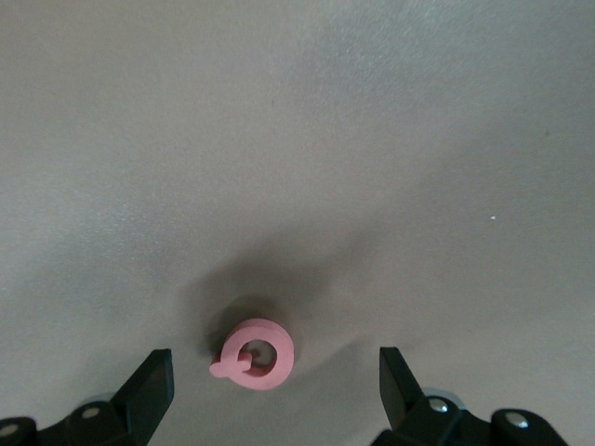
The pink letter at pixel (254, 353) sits 17 centimetres from the camera.
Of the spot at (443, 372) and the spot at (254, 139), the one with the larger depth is the spot at (443, 372).
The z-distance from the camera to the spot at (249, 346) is 16 centimetres.
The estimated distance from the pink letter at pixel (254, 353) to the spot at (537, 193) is 14 centimetres.
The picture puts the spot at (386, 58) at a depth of 14 centimetres.
